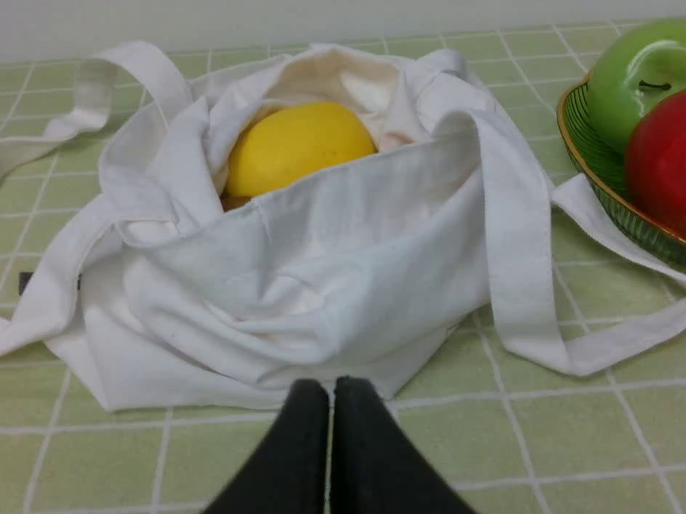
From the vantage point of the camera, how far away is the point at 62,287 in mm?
264

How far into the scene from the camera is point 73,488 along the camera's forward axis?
253mm

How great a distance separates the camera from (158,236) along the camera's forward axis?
255 mm

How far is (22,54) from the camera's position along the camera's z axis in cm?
53.5

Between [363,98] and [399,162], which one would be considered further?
[363,98]

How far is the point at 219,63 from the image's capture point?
523 mm

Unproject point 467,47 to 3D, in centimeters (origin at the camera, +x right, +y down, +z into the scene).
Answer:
(10.0, -16.8, 53.5)

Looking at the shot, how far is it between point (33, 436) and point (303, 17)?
0.396 metres

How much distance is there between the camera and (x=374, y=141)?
0.343 meters

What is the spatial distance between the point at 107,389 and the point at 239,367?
0.197 ft

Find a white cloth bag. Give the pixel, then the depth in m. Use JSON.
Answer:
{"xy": [314, 285], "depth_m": 0.239}

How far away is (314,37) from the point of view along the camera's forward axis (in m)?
0.551

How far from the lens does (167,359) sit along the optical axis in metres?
0.267

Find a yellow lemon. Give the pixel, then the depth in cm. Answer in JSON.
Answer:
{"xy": [296, 147], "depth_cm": 32.6}

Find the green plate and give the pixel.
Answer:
(605,177)

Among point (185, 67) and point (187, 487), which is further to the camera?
point (185, 67)

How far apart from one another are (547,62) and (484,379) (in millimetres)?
316

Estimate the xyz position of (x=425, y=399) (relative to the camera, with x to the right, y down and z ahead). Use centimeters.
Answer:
(3.5, 6.1, 28.3)

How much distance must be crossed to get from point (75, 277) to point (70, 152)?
204mm

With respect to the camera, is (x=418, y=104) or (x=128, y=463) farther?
(x=418, y=104)
